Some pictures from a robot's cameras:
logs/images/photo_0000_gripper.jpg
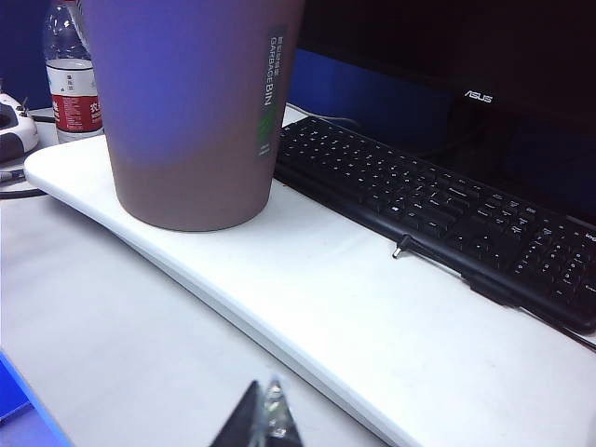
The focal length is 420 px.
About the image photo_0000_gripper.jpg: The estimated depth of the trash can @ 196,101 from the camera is 34.3 centimetres.
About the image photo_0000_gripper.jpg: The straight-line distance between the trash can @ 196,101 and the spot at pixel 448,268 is 28.9 centimetres.
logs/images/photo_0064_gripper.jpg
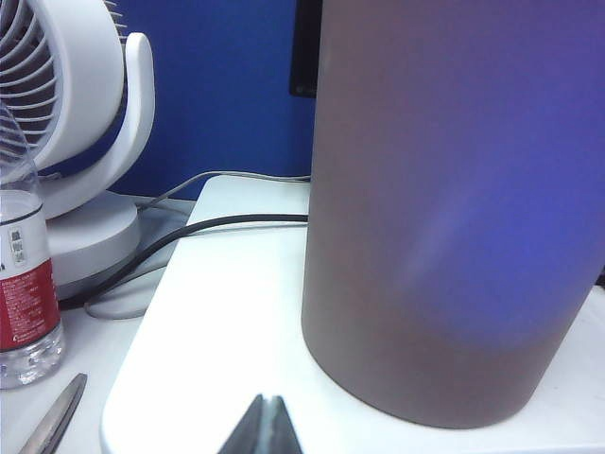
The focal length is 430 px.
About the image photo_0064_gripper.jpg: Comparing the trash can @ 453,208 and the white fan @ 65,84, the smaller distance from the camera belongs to the trash can.
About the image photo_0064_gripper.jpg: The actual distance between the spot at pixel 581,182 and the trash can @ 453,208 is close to 5.1 centimetres.
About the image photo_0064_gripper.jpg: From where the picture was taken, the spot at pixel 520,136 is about 16.7 centimetres away.
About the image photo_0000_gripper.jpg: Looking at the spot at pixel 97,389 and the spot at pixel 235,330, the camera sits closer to the spot at pixel 97,389.
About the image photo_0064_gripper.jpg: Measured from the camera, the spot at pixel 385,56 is 17.5 centimetres away.
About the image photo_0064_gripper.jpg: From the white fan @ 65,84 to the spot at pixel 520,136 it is 30.9 centimetres.
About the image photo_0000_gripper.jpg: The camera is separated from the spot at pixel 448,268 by 43.1 centimetres.
